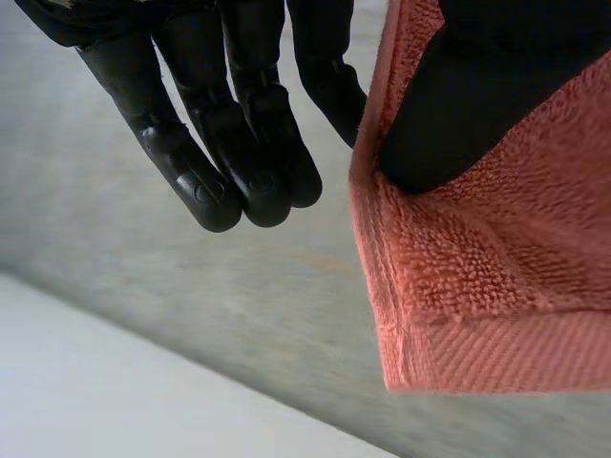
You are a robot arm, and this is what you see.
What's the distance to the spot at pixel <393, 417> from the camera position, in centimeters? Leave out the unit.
38.3
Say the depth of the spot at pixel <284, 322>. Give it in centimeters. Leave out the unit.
42.3
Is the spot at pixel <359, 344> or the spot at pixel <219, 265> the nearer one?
spot at pixel <359, 344>
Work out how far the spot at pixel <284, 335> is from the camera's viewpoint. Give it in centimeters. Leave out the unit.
42.4
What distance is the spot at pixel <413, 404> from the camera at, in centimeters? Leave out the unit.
36.9
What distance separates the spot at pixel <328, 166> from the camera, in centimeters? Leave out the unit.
38.1
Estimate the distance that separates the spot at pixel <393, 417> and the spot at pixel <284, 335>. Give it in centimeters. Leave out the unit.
14.2
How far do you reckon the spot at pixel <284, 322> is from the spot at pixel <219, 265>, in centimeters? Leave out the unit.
10.6
